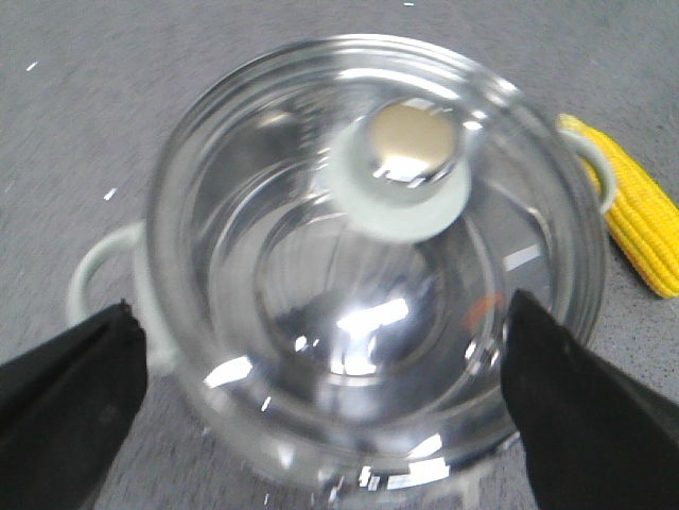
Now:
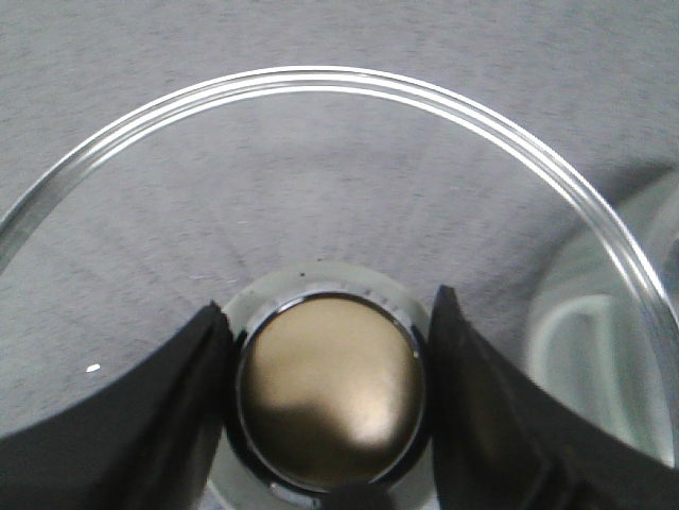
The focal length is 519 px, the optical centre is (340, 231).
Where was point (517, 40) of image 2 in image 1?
[145, 60]
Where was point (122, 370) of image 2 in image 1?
out of view
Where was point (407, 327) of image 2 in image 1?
moved
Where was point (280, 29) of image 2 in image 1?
out of view
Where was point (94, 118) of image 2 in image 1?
out of view
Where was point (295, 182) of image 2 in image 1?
out of view
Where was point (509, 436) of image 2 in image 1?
on the gripper
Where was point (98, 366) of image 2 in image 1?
out of view
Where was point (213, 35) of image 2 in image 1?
out of view
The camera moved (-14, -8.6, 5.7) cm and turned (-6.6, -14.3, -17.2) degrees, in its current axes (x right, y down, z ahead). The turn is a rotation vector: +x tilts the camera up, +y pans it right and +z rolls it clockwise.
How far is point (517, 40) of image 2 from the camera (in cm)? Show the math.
Same point in image 1: (145, 60)
Lens distortion: small
With the camera's turn undone = (145, 60) rotated by (6.6, 14.3, 17.2) degrees = (342, -30)
Parallax in x = 342 - 517 = -175 px
Pixels from centre = 342 - 340 = 2 px
Depth = (focal length * move right - pixels from centre * move ahead) / parallax = (519 * (-14) - 2 * 5.7) / (-175) = (-7266 - 11.4) / (-175) = -7277.4 / (-175) = 41.6 cm
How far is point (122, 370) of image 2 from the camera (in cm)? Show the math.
Same point in image 1: out of view, so can't triangulate
Depth by eye ~ 33.2 cm
